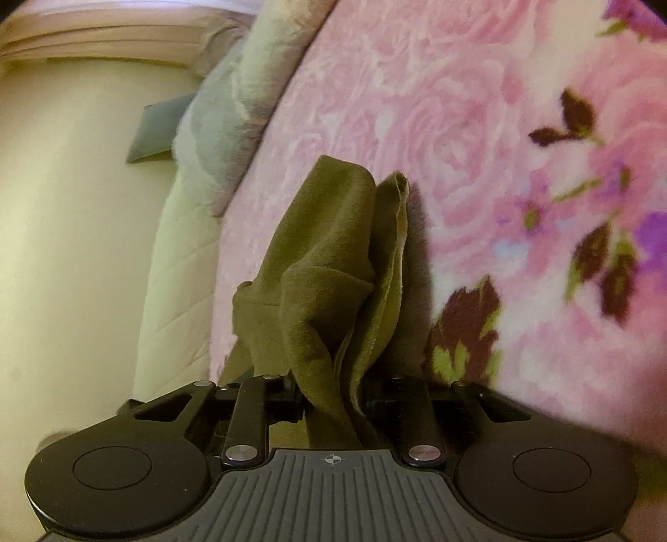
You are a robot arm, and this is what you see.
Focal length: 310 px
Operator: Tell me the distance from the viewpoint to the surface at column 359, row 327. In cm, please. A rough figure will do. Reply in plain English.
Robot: Estimated at 12cm.
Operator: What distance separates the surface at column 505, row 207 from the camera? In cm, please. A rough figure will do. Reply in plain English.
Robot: About 10cm.
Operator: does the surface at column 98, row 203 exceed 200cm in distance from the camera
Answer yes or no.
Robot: no
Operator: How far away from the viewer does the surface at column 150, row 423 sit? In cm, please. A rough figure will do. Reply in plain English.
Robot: 6cm.
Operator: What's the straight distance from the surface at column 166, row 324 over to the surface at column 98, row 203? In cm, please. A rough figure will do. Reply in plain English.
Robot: ~73cm
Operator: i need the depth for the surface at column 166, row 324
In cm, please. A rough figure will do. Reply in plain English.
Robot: The surface at column 166, row 324 sits about 101cm away.
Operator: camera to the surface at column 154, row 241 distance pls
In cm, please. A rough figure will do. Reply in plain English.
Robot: Close to 121cm.
